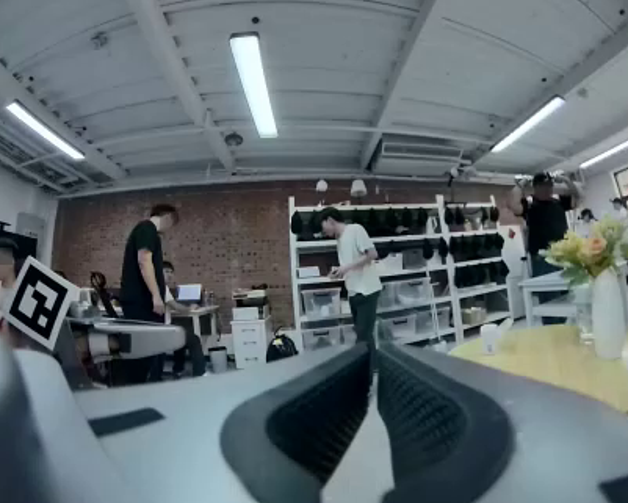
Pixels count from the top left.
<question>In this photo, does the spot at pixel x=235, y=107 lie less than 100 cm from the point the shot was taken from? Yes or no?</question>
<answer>no</answer>
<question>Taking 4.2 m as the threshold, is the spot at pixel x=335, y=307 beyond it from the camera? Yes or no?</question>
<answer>no</answer>
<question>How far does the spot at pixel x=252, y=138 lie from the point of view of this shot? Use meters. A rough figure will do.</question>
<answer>I'd say 3.08 m.</answer>
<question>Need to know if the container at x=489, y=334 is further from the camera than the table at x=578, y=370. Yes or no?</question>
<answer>yes</answer>
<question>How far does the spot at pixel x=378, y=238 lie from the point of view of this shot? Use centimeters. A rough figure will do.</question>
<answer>Looks like 276 cm.</answer>
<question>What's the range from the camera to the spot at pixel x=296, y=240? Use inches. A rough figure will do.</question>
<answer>Maybe 115 in.</answer>
